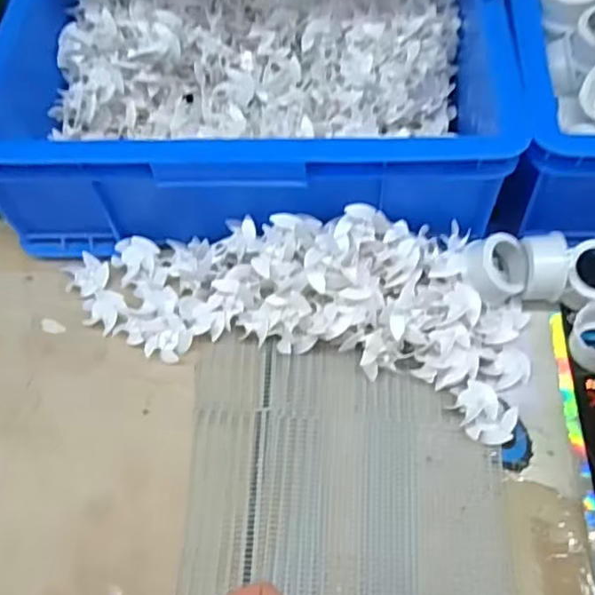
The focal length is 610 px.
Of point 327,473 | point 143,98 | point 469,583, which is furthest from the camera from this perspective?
point 143,98

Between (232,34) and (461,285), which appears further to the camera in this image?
(232,34)

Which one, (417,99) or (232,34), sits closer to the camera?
(417,99)

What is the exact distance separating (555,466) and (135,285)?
1.186 ft

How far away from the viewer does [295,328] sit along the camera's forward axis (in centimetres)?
47.8

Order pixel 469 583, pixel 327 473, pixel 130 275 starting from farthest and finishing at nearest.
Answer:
1. pixel 130 275
2. pixel 327 473
3. pixel 469 583

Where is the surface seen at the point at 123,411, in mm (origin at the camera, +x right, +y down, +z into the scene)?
(-132, 90, 465)

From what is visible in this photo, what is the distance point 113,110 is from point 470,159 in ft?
1.11

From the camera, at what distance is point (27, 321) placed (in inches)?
20.45

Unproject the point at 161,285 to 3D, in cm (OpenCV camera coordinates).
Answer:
(-11.3, -0.7, 52.4)

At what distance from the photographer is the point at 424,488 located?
16.27 inches

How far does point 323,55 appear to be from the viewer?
61.5 centimetres

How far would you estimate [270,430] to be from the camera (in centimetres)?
44.9

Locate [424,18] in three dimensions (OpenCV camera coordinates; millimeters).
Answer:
(116, -246, 590)

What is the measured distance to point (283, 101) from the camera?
0.61 meters

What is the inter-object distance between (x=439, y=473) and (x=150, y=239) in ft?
1.01

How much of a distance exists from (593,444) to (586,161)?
200 millimetres

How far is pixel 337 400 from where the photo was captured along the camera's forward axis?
45.9cm

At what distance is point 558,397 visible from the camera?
45.4cm

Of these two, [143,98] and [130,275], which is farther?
[143,98]

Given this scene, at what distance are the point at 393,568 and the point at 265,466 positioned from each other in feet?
0.38

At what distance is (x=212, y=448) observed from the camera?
1.452ft

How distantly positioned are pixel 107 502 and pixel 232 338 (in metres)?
0.16
